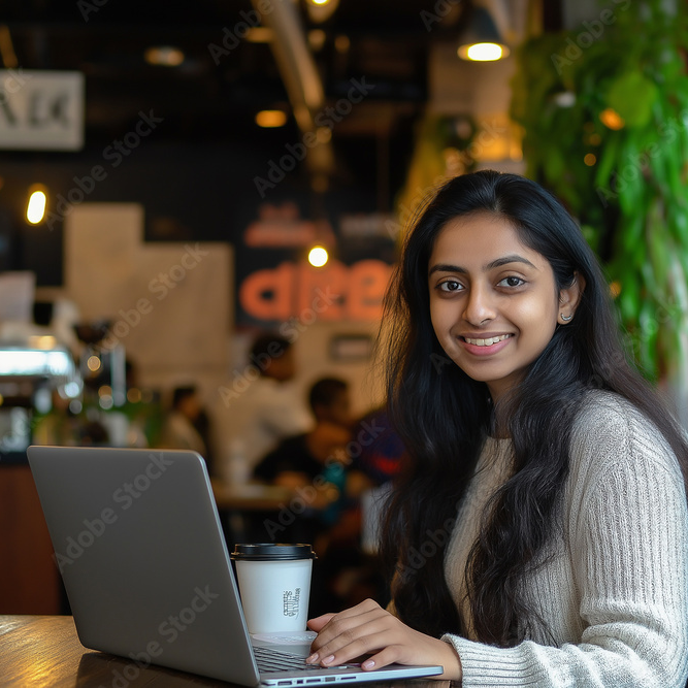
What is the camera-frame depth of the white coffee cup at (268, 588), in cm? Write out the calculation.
Edge pixels: (273, 543), (273, 632)
Real size across the view: about 11.9 cm
Size in pixels = 632 - 543 = 89 px
Focal length: about 990 px
Distance from the camera = focal length * real size / size in pixels = 990 * 11.9 / 89 = 132.4 cm
